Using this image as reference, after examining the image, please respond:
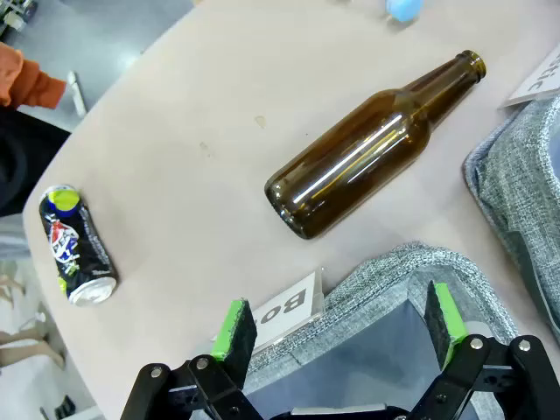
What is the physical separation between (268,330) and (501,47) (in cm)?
31.4

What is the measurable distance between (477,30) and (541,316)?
262mm

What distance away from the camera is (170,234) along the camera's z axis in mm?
286

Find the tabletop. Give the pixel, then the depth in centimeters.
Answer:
(218, 104), 28.6 centimeters

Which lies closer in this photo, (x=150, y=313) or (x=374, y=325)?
(x=374, y=325)

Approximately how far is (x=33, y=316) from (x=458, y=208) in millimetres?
2386

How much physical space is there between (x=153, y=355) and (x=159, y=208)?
0.149 metres

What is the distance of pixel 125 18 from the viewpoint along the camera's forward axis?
5.235ft

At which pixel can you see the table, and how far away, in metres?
[175,104], 0.300 metres

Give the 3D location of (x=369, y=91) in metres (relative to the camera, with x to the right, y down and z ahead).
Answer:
(0.075, -0.104, 0.247)

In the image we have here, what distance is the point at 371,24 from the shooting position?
25.2 centimetres

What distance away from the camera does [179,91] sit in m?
0.301

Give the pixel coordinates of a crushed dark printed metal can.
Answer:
(77, 248)

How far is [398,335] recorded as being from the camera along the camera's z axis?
0.217 metres

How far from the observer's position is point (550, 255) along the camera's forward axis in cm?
13.7

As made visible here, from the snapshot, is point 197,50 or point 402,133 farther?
point 197,50

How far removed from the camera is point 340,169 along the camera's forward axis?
20.0cm

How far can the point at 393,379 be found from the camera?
0.214 m

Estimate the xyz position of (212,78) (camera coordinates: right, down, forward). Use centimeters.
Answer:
(-6.8, -13.6, 29.2)

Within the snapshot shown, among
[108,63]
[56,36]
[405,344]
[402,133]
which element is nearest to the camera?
[402,133]
